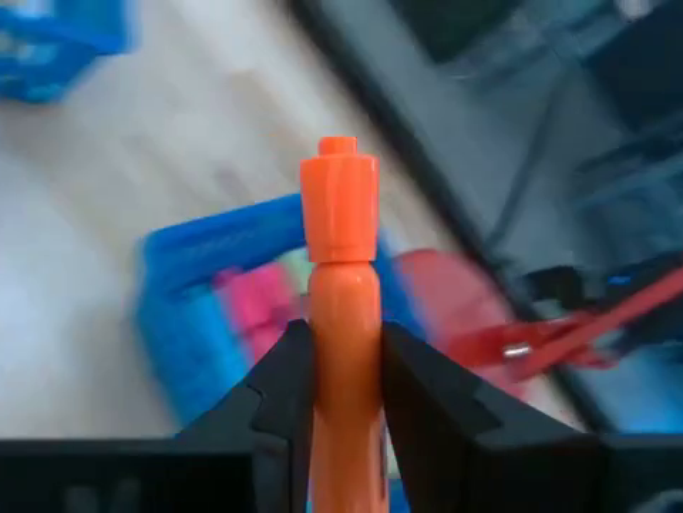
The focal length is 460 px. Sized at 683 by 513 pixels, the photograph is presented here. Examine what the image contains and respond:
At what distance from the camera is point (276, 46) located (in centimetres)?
29.3

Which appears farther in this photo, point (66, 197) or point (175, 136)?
point (175, 136)

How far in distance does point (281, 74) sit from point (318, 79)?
0.109 ft

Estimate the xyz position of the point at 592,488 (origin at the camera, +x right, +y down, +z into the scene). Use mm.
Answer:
(21, 19, 40)

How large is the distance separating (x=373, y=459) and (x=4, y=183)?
0.164 m

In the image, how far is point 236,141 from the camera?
245 millimetres

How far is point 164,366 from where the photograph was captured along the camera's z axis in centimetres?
17.1

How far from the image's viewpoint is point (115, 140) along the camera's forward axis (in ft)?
0.650

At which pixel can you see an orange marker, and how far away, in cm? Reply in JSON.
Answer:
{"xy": [340, 271], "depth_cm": 9.4}

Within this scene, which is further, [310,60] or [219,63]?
[310,60]

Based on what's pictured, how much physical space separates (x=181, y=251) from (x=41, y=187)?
0.068 meters

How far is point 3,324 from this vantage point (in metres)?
0.148

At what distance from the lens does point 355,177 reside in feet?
0.306

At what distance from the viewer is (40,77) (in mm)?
162

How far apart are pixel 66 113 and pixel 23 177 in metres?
0.036

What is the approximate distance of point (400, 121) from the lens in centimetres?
35.1

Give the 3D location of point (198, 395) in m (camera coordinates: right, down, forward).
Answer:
(-0.052, 0.051, 0.164)

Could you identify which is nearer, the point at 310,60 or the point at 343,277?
the point at 343,277
